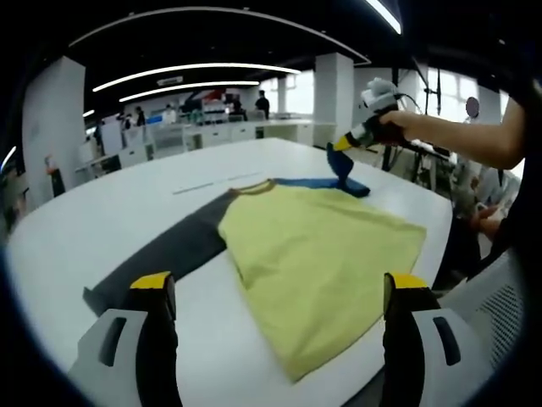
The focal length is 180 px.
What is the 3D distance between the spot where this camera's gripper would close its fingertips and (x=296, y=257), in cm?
14.7

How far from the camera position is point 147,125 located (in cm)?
165.7

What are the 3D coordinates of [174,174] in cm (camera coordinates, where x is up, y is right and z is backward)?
(10.4, -40.7, -62.0)

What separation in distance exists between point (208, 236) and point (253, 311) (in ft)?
0.570

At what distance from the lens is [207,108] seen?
5.078 m

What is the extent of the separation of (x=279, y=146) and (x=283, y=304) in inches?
35.79

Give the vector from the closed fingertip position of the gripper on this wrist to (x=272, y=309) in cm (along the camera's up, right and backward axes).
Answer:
(-7.9, -0.5, -6.1)

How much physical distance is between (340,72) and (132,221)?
14.709 feet

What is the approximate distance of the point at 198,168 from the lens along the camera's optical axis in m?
0.664

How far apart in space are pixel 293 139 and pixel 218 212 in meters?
2.893

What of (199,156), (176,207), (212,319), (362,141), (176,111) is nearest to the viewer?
(212,319)

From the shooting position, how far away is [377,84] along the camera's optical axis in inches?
10.62

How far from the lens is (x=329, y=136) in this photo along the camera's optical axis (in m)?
3.846

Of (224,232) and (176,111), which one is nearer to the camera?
(224,232)

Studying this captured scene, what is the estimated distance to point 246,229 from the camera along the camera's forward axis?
0.318 meters

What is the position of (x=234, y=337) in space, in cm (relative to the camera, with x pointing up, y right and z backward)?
(-14.9, -4.8, -14.9)

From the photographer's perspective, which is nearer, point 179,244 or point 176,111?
point 179,244

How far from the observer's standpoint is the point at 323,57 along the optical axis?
10.509 ft

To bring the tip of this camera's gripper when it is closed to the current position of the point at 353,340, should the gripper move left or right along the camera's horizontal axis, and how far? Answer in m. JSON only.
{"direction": "right", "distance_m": 0.084}

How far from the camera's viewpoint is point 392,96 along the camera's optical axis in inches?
10.36

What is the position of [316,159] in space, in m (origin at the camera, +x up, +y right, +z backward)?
(0.173, 0.161, -0.739)

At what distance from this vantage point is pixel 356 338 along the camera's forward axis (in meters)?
0.139

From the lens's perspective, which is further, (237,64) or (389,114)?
(237,64)

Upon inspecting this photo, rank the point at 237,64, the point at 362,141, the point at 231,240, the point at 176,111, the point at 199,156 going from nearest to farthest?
the point at 231,240, the point at 362,141, the point at 199,156, the point at 237,64, the point at 176,111

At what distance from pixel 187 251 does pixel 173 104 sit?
656.8 centimetres

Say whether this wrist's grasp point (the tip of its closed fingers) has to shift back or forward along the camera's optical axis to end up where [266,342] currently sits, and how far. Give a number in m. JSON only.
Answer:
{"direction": "forward", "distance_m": 0.022}

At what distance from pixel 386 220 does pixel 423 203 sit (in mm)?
214
